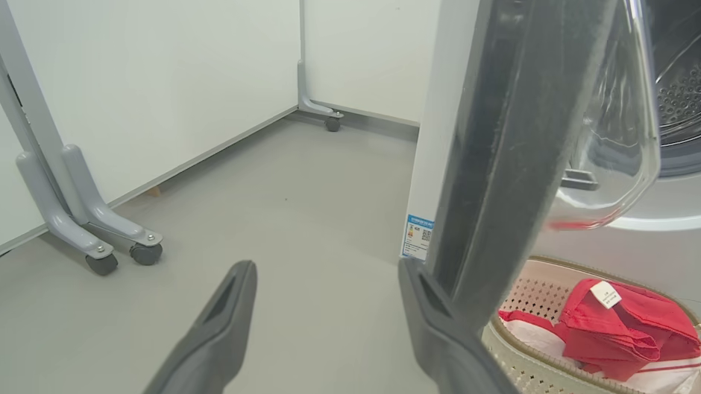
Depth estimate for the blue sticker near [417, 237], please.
roughly 28.9 inches
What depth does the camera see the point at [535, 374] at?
roughly 19.1 inches
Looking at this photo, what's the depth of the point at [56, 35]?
roughly 26.0 inches
